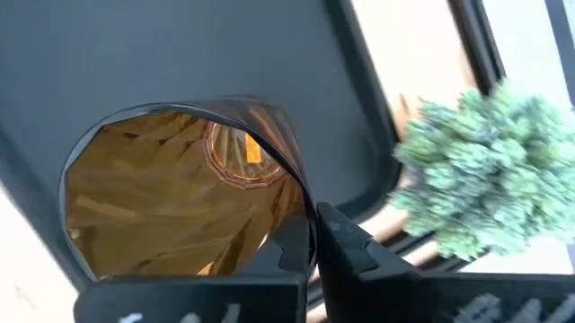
The surface at column 321, row 240 and the surface at column 473, row 190 are 7.2in apart.
Of the surface at column 485, row 131 and the surface at column 429, row 79, the camera is closer to the surface at column 485, row 131.
Looking through the camera, the surface at column 549, row 118 is about 7.9in away.
The camera sees the surface at column 361, row 63 at a depth of 11.4in.
The depth at the surface at column 473, row 190 is 8.5in.
The surface at column 485, row 131 and the surface at column 429, row 79 sit about 4.1in from each other.
